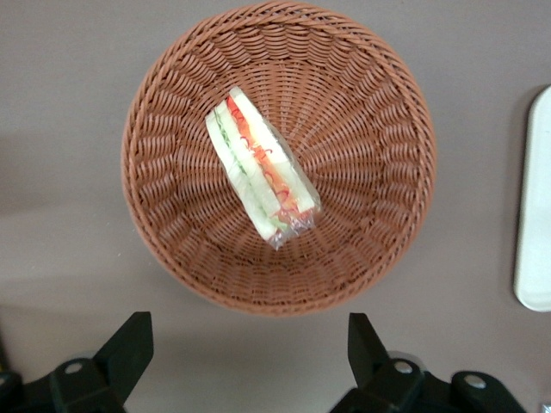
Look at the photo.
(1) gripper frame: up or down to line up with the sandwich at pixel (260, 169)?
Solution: The gripper should go up.
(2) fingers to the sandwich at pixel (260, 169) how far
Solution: It's 13.1 centimeters.
